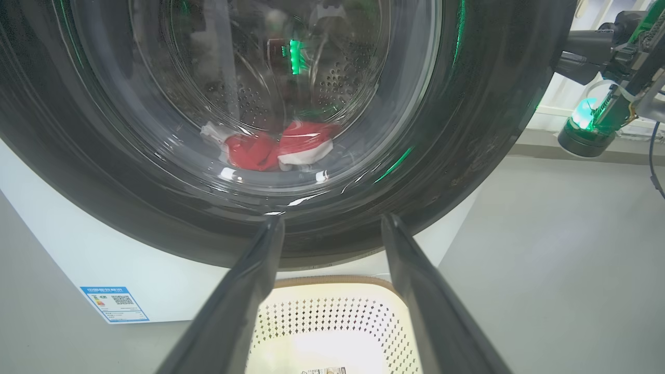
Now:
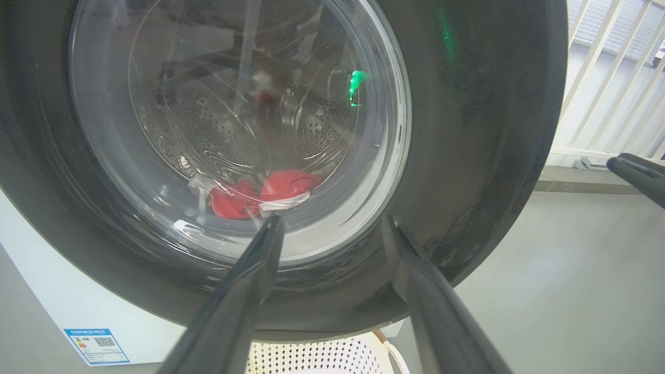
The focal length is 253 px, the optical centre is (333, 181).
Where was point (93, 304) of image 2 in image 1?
[107, 262]
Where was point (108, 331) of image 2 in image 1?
[125, 289]
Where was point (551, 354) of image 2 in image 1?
[576, 322]
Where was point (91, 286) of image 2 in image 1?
[104, 243]
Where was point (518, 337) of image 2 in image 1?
[541, 305]
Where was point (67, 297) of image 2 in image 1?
[81, 254]
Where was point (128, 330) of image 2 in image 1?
[145, 288]
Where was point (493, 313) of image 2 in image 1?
[516, 281]
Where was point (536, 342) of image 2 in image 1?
[561, 310]
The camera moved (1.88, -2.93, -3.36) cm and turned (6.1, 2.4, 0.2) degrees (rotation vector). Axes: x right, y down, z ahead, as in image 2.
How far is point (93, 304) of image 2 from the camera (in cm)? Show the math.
In image 1: (107, 262)
Lens distortion: too large to triangulate
Depth ≈ 34.1 cm
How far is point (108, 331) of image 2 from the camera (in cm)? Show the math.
In image 1: (125, 289)
Lens distortion: too large to triangulate
Depth ≈ 37.3 cm
